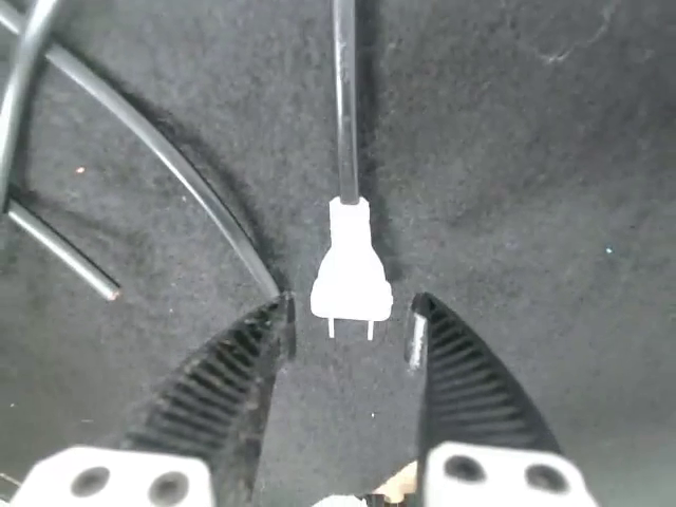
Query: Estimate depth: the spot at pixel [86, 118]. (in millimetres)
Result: The camera is 120 millimetres from the spot at pixel [86, 118].
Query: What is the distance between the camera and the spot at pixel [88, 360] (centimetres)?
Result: Its depth is about 17.4 centimetres.
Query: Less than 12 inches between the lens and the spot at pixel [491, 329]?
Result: Yes
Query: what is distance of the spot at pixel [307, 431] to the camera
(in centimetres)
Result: Estimated at 19.7 centimetres.
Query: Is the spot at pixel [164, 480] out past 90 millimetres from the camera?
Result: No
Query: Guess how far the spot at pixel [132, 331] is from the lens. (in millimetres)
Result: Roughly 165 millimetres from the viewpoint.
